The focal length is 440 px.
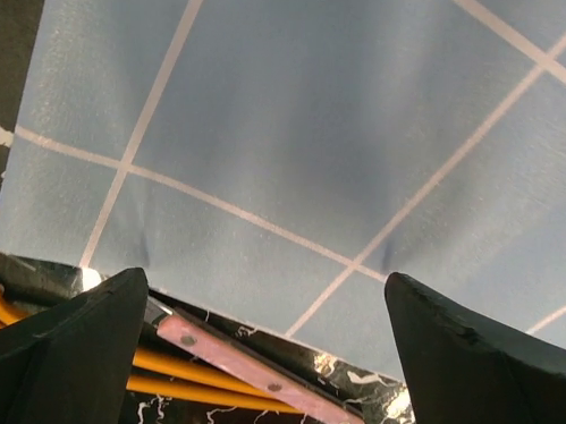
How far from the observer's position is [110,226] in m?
0.14

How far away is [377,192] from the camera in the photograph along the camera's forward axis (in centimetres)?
13.6

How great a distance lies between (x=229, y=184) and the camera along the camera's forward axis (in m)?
0.14

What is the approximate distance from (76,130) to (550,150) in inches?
5.30

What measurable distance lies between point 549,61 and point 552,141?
2.4 cm

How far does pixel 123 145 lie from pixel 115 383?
0.07m

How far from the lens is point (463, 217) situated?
142 millimetres

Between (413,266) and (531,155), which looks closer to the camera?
(531,155)

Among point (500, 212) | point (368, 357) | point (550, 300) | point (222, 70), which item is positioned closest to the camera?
point (222, 70)

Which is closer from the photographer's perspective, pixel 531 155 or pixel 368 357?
pixel 531 155

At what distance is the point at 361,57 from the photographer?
0.368ft

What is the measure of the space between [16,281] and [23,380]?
0.342ft

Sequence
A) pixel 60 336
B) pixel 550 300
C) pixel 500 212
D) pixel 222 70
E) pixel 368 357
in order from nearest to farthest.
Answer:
pixel 60 336
pixel 222 70
pixel 500 212
pixel 550 300
pixel 368 357

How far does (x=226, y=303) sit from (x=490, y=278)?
0.317ft

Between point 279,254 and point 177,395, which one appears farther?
point 177,395

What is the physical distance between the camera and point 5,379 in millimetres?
68

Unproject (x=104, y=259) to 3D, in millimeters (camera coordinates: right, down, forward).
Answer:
(-63, 17, 153)

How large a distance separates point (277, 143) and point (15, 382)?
8.5 cm

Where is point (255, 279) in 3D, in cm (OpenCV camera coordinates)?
(-1.0, 2.4, 15.9)

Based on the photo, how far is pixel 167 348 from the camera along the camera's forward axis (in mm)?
182

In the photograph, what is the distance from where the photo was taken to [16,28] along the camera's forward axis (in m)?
0.11

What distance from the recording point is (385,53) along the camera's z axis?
0.366ft

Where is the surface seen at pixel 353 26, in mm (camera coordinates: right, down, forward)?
(17, -45, 108)
